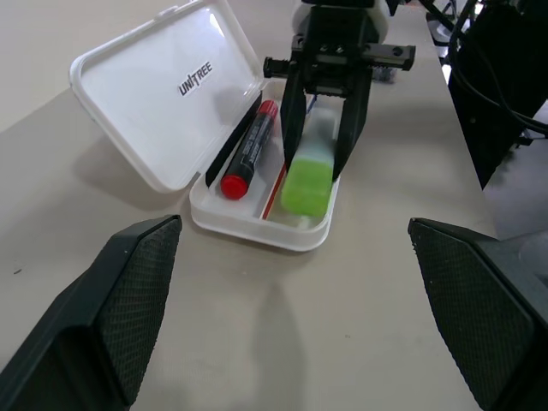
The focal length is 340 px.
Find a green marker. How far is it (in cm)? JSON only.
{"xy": [306, 175], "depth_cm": 20.3}
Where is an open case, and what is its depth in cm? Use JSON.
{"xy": [256, 225], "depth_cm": 19.6}
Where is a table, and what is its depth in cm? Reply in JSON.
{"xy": [300, 325], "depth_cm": 17.3}
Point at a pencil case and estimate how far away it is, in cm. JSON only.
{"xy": [171, 93], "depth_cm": 20.9}
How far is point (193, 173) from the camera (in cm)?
21.4
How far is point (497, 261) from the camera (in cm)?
6.8
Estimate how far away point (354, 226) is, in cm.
21.4
